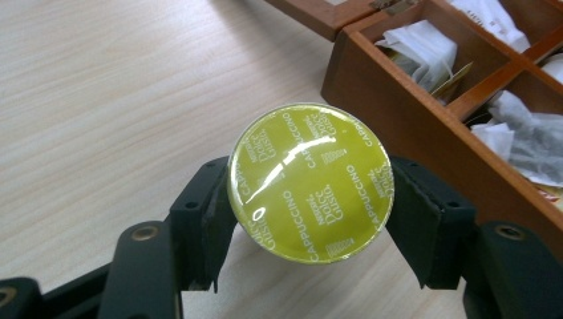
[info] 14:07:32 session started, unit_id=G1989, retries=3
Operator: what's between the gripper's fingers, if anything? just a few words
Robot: a round green-topped capsule
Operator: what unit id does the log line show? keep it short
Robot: G1989
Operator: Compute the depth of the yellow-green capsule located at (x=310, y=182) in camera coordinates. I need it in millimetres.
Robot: 84
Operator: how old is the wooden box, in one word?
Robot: unknown
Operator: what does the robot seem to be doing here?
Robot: moving a cappuccino capsule
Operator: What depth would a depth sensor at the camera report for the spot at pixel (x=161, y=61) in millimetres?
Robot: 189
